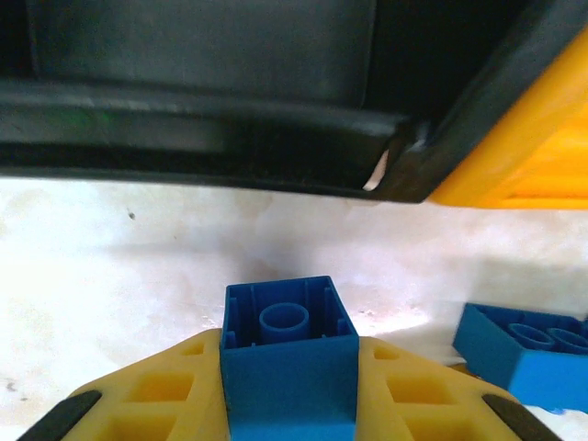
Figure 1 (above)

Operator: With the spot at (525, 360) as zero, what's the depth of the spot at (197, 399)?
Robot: -1.8 inches
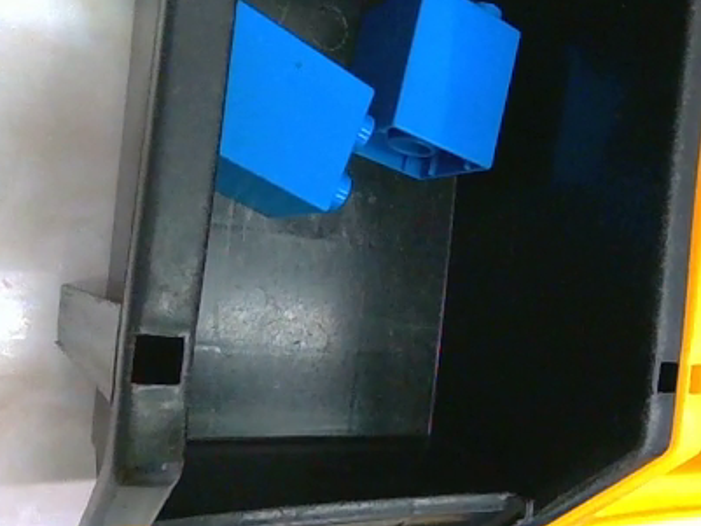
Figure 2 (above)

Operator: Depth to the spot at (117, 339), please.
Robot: 3.8 inches
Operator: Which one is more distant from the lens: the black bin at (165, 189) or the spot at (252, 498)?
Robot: the spot at (252, 498)
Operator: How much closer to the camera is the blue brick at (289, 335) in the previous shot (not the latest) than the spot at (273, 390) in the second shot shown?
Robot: 3.8 inches
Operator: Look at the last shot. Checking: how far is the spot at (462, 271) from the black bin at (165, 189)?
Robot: 5.0 inches
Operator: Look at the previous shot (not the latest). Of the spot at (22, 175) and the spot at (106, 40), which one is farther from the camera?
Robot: the spot at (106, 40)
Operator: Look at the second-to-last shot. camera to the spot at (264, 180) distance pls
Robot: 3.4 inches
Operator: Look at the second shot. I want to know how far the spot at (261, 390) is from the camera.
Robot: 7.2 inches
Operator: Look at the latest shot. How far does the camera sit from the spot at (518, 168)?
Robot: 7.6 inches
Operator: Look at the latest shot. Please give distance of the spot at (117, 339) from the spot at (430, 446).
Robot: 5.3 inches
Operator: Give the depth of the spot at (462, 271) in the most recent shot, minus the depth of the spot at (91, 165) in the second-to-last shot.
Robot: 5.0 inches
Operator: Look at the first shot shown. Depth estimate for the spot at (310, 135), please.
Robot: 3.0 inches
